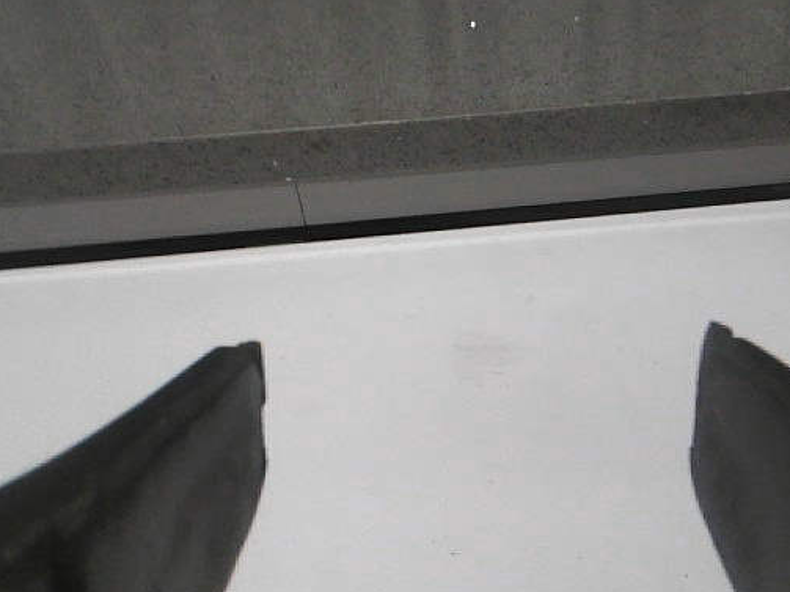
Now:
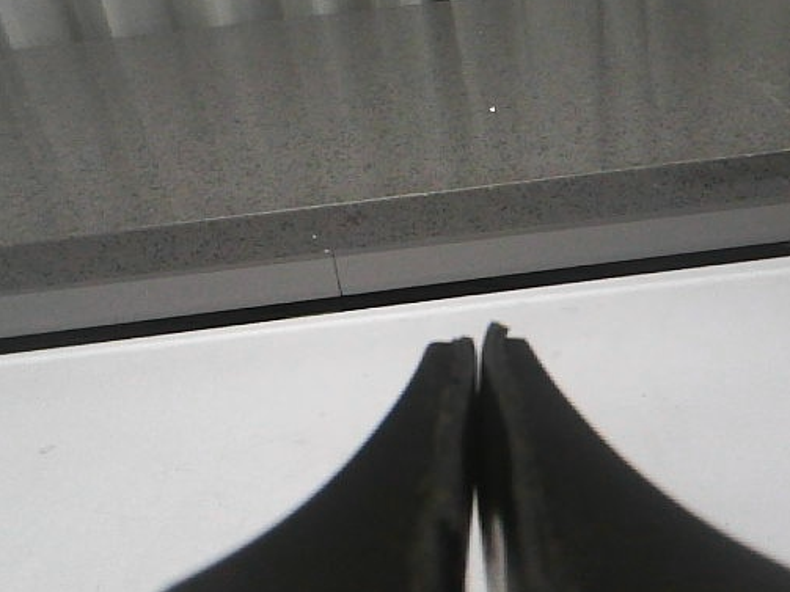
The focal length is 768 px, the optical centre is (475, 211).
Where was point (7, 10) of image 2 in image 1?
out of view
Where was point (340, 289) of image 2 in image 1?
[303, 219]
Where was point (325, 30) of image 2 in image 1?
out of view
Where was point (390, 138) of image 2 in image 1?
[360, 54]
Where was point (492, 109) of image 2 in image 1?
[472, 24]
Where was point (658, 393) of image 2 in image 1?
[636, 347]
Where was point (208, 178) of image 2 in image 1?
[157, 90]
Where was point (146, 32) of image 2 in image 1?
out of view
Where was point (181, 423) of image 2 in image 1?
[129, 361]
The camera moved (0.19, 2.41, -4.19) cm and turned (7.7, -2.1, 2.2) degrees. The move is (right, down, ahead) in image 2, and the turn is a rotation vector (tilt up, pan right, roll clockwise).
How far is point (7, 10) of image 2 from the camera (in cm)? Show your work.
In image 1: out of view, so can't triangulate
Depth ≈ 107.3 cm
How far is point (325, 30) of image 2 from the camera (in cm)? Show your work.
In image 1: out of view, so can't triangulate
Depth ≈ 104.4 cm
